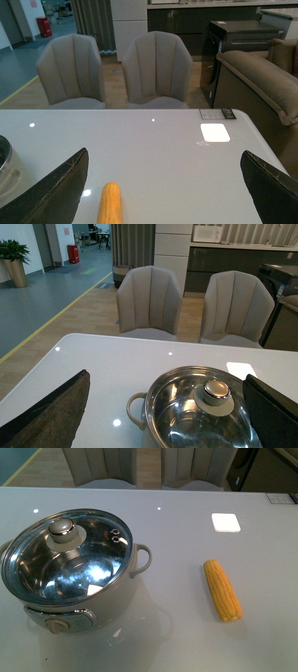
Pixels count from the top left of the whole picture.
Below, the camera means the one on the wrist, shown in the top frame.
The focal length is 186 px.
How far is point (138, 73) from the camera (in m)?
1.26
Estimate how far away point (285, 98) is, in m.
0.97
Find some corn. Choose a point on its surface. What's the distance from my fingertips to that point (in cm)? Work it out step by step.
Where the fingertips would meet: pixel (163, 155), depth ≈ 10.0 cm
Corn: pixel (110, 203), depth ≈ 39.0 cm
Ahead = object depth − fingertip depth = 39.0 − 10.0 = 29.0 cm
Right of the fingertips ≈ -8.9 cm
Down from the fingertips ≈ 16.5 cm
Straight-line distance = √(ahead² + right² + down²) = √(29.0² + (-8.9)² + 16.5²) = 34.5 cm
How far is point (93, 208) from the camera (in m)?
0.43
